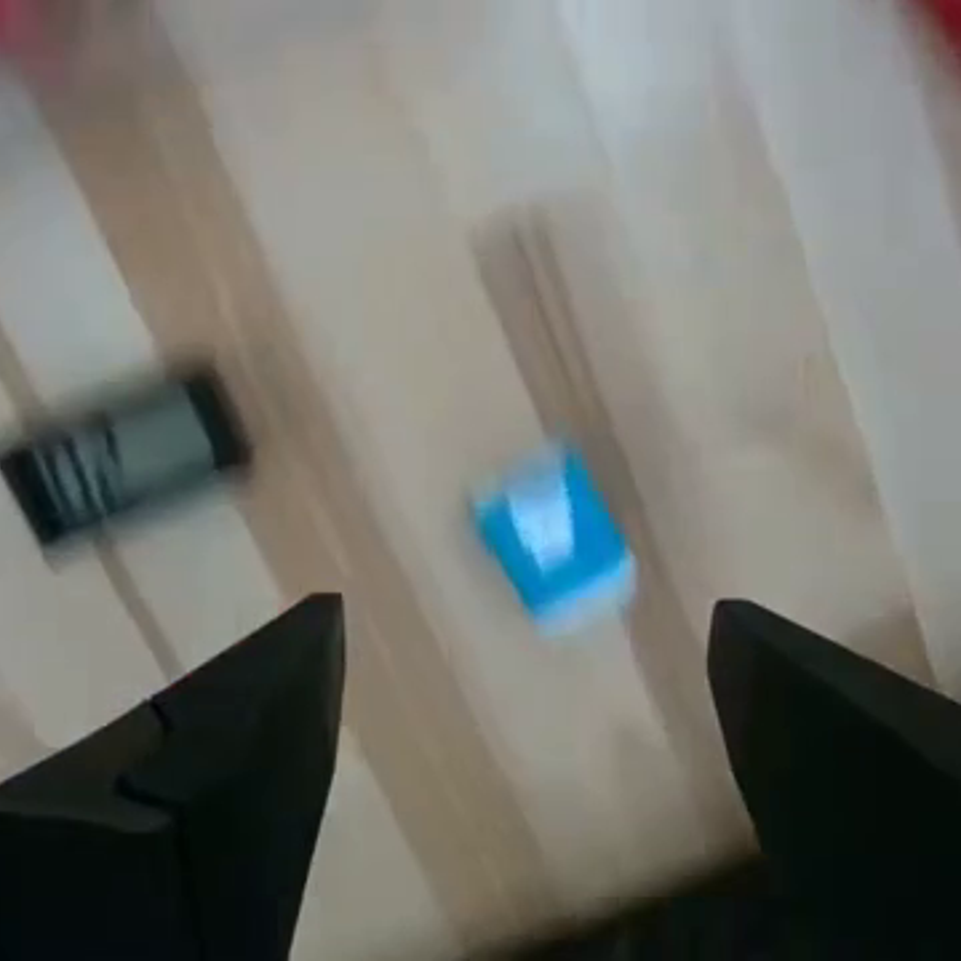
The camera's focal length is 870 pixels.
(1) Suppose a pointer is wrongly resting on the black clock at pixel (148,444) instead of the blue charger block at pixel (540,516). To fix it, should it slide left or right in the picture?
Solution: right
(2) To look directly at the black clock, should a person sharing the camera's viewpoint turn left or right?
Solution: left
